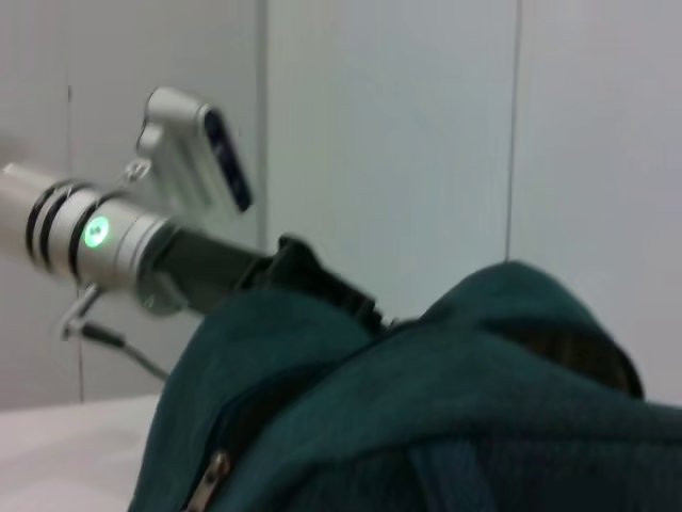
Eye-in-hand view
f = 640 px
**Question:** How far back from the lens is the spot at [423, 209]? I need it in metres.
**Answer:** 0.772 metres from the camera.

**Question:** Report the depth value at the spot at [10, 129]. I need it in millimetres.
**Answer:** Estimated at 1297 millimetres.

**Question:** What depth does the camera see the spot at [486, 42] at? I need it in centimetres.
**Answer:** 65.3 centimetres.

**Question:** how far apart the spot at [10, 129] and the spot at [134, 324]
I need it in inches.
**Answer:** 18.6 inches

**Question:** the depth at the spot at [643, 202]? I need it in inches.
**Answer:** Somewhere near 19.8 inches.

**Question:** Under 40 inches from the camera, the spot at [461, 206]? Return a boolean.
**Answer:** True

